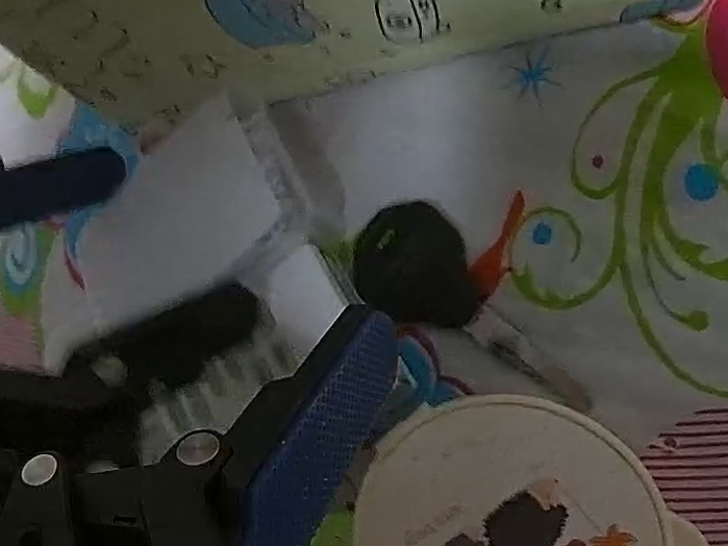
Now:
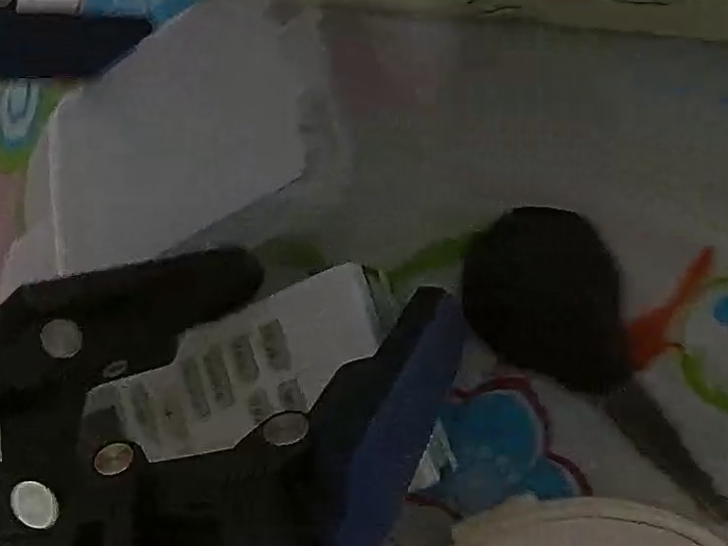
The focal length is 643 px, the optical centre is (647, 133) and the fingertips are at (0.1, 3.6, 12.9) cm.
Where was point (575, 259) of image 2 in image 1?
[424, 235]
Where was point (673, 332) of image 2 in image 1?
[505, 261]
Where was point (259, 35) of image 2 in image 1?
[230, 134]
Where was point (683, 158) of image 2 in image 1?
[489, 137]
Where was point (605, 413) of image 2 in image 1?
[472, 337]
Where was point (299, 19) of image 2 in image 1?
[256, 115]
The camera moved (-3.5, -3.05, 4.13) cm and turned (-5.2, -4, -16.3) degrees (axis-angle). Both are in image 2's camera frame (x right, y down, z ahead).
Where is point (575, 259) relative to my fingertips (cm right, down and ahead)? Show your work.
In image 1: (424, 235)
Lens distortion: small
Corrected for the turn = (424, 235) rotated by (5.2, 4, 16.3) degrees = (463, 117)
Shift in y = 117 − 259 = -142 px
Pixels from centre = 117 − 133 = -16 px
Depth = (focal length × move down − pixels from centre × move ahead) ÷ shift = (643 × (-3.05) − (-16) × 4.13) ÷ (-142) = (-1961.15 − (-66.08)) ÷ (-142) = -1895.07 ÷ (-142) = 13.3 cm
Right of the camera = (x − centre x) × depth ÷ focal length = (575 − 647) × 13.3 ÷ 643 = -1.5 cm
Down from the camera = (y − centre y) × depth ÷ focal length = (259 − 133) × 13.3 ÷ 643 = 2.6 cm
From the fingertips = (right, down, depth) − fingertips = (-1.5, 2.6, 13.3) − (0.1, 3.6, 12.9) = (-1.6, -1.0, 0.4) cm
Between the fingers? maybe
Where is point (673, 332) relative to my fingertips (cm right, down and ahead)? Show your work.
In image 1: (505, 261)
Lens distortion: small
Corrected for the turn = (505, 261) rotated by (5.2, 4, 16.3) degrees = (531, 163)
Shift in y = 163 − 332 = -169 px
Pixels from centre = 163 − 133 = 30 px
Depth = (focal length × move down − pixels from centre × move ahead) ÷ shift = (643 × (-3.05) − 30 × 4.13) ÷ (-169) = (-1961.15 − 123.9) ÷ (-169) = -2085.05 ÷ (-169) = 12.3 cm
Right of the camera = (x − centre x) × depth ÷ focal length = (673 − 647) × 12.3 ÷ 643 = 0.5 cm
Down from the camera = (y − centre y) × depth ÷ focal length = (332 − 133) × 12.3 ÷ 643 = 3.8 cm
From the fingertips = (right, down, depth) − fingertips = (0.5, 3.8, 12.3) − (0.1, 3.6, 12.9) = (0.4, 0.2, -0.6) cm
Between the fingers? yes
